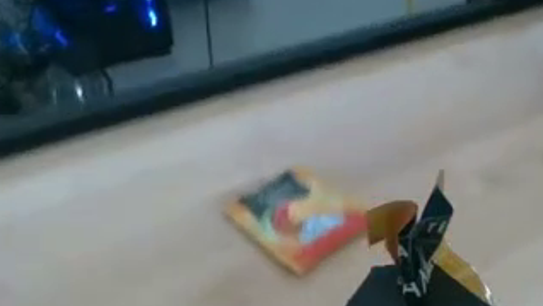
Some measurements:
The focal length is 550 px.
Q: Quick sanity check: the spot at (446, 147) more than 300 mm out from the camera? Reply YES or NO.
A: YES
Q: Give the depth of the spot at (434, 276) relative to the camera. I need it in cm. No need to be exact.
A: 9 cm
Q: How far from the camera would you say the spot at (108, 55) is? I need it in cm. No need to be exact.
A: 213 cm
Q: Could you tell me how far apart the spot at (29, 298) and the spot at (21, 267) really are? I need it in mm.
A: 26 mm
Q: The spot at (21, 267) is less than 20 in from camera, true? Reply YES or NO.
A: YES
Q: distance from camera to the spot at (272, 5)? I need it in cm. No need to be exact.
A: 288 cm
